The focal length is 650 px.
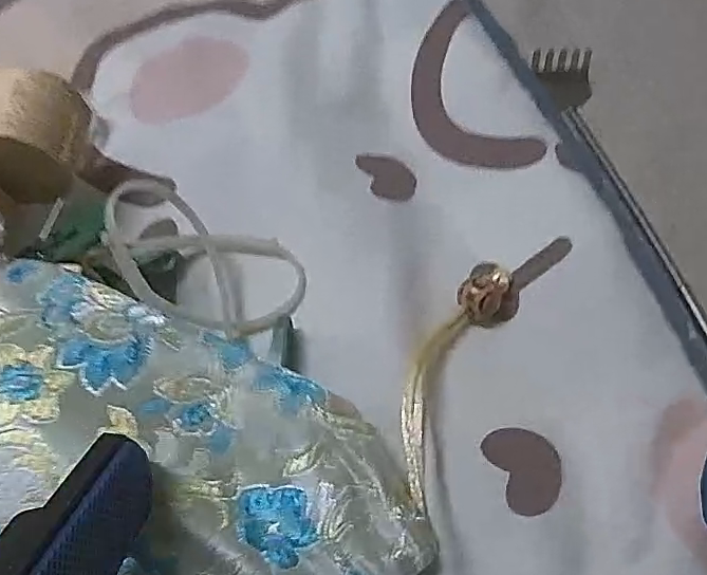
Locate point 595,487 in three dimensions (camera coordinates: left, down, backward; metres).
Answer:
(-0.057, 0.049, -0.144)

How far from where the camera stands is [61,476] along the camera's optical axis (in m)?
0.11

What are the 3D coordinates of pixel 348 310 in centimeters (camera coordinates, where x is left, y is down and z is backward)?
(0.1, 0.6, -17.2)

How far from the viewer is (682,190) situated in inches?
8.50

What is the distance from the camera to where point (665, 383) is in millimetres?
156

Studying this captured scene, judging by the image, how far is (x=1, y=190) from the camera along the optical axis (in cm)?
16.7

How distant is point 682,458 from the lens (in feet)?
0.48

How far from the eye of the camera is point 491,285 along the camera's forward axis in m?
0.17

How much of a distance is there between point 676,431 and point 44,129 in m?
0.19

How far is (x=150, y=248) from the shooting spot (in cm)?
17.7

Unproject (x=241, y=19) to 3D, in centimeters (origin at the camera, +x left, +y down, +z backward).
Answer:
(4.6, -10.5, -24.1)

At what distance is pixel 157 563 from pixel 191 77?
16.8 cm

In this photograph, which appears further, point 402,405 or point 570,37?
point 570,37

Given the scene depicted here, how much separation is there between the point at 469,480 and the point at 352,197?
8.9cm

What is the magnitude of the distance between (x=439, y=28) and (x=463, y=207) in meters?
0.09

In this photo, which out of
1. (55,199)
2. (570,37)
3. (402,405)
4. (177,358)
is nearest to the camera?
(177,358)

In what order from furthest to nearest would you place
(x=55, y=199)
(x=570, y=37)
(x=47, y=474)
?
(x=570, y=37) > (x=55, y=199) > (x=47, y=474)

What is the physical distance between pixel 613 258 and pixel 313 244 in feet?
0.28

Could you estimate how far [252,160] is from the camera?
0.20 meters

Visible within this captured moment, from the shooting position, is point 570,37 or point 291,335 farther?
point 570,37

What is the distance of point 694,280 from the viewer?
0.636ft

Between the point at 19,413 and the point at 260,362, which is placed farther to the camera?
the point at 260,362

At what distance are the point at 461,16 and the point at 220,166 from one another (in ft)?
0.39
